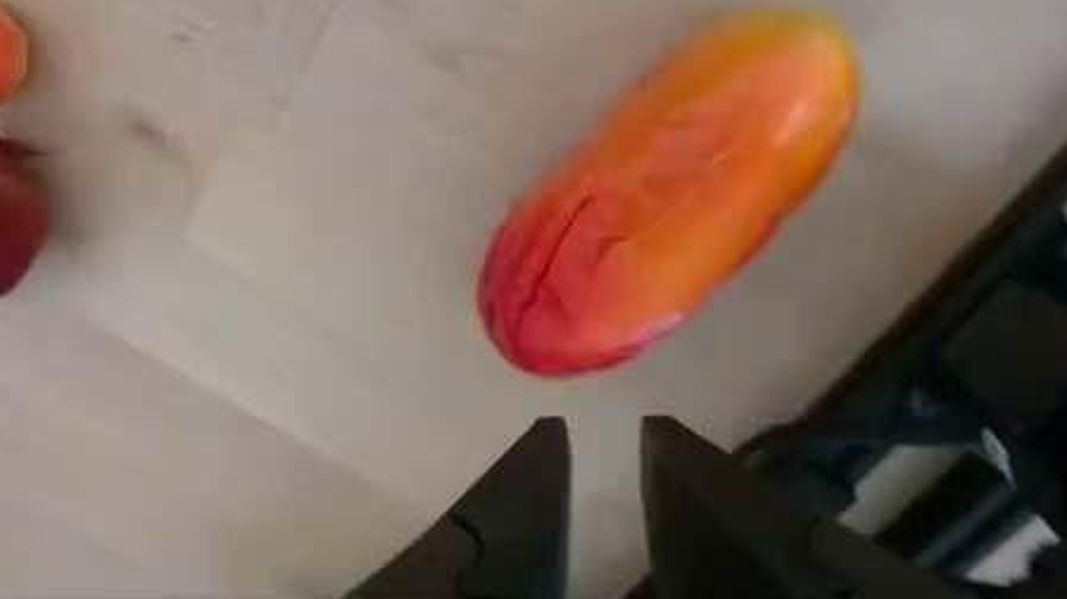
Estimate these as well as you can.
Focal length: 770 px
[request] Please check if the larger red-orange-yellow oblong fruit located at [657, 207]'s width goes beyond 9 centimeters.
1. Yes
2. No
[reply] 2. No
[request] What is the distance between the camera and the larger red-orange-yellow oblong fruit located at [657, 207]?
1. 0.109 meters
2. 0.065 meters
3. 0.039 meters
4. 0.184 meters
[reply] 4. 0.184 meters
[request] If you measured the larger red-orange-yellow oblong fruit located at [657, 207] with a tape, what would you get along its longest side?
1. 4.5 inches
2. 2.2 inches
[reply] 1. 4.5 inches
